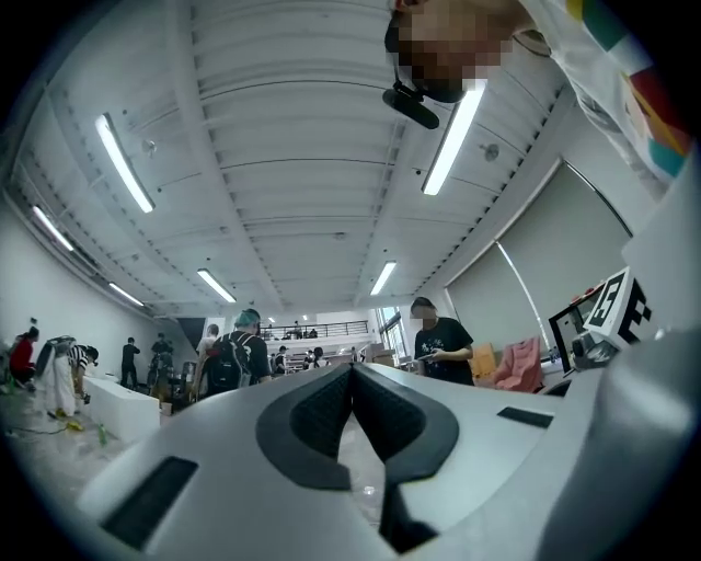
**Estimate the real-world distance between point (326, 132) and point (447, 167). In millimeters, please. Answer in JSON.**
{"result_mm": 1165}

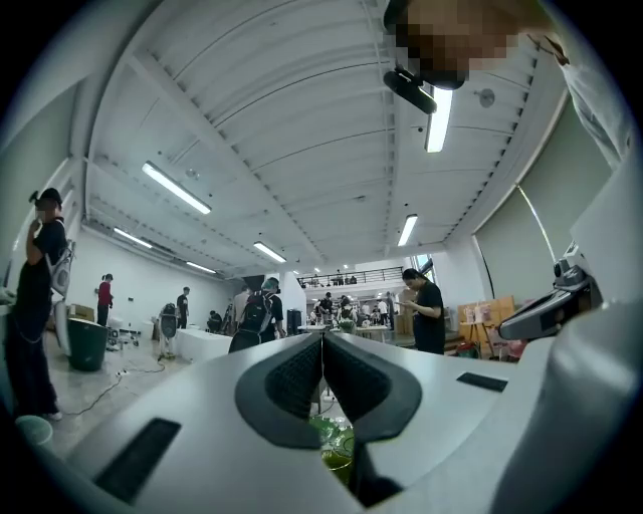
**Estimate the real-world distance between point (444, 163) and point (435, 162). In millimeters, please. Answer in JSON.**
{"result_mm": 162}

